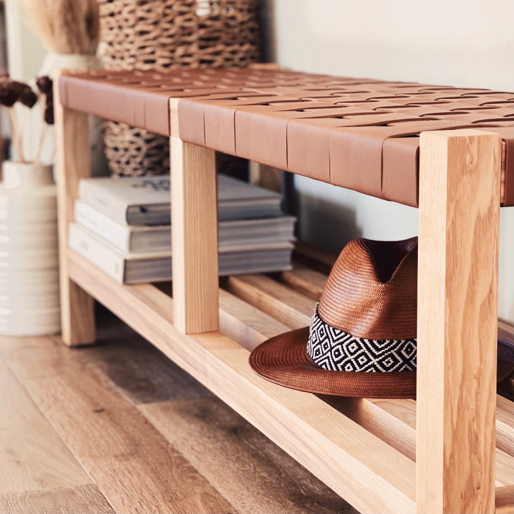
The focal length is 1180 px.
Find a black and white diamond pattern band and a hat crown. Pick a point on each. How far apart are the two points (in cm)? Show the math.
Black and white diamond pattern band: pixel (357, 350), depth ≈ 124.9 cm
Hat crown: pixel (373, 290), depth ≈ 124.2 cm
Gap in the image plane ≈ 6.6 cm
Depth gap = 124.9 − 124.2 = 0.7 cm
Distance = √(gap in the image plane² + depth gap²) = √(6.6² + 0.7²) = 6.6 cm
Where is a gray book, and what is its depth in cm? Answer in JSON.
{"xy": [162, 260], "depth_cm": 163.3}
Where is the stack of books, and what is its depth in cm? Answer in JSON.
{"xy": [146, 227], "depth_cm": 161.9}
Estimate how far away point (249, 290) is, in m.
1.58
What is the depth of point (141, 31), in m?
1.80
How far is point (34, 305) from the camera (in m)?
1.92
